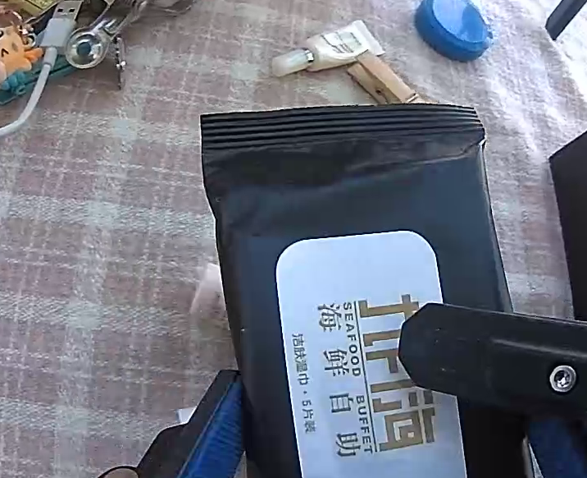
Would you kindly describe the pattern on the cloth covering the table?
Pinkish and white checks

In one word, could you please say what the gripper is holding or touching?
Packet

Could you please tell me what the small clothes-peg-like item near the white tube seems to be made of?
Light brown wood

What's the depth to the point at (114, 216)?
~7.6 inches

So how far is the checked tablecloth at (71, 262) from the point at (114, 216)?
~1.0 inches

